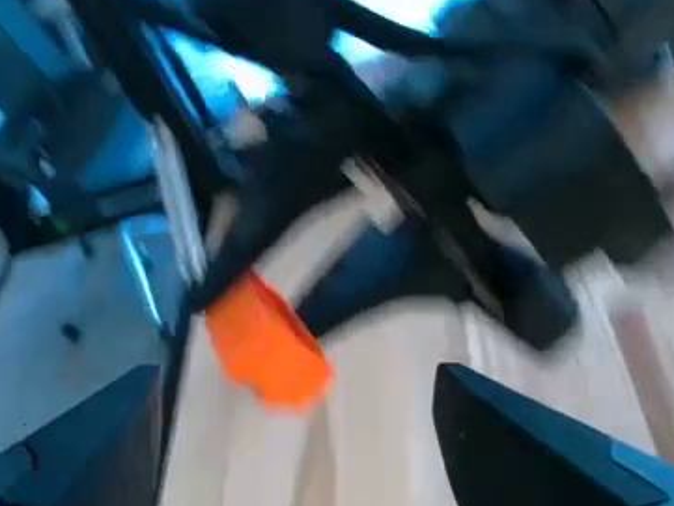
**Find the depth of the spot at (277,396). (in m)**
0.189 meters

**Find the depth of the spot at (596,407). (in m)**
0.376 meters

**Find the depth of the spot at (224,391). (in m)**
0.468 meters

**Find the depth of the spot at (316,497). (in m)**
0.386 meters

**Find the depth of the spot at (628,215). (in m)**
0.172 meters

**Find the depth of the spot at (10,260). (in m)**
2.320 meters

